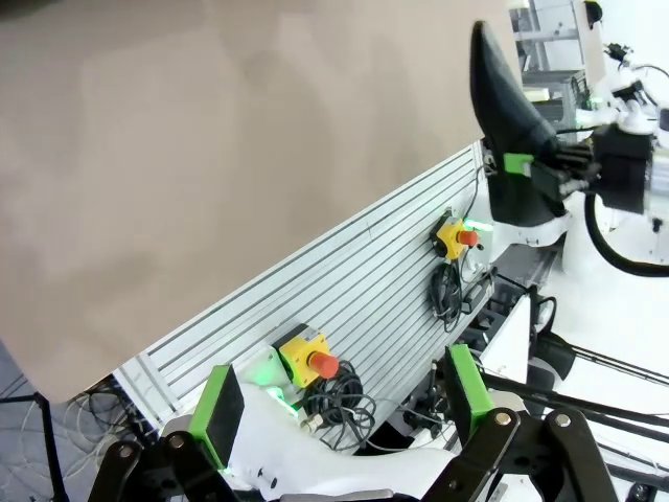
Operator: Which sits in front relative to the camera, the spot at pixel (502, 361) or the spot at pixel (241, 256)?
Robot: Looks like the spot at pixel (241, 256).
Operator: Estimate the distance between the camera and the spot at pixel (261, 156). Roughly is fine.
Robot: Approximately 0.40 meters.
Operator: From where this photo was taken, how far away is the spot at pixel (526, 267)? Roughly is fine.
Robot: Its depth is about 3.49 meters.
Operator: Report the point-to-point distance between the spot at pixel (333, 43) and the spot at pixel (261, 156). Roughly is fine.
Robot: Close to 0.19 meters.
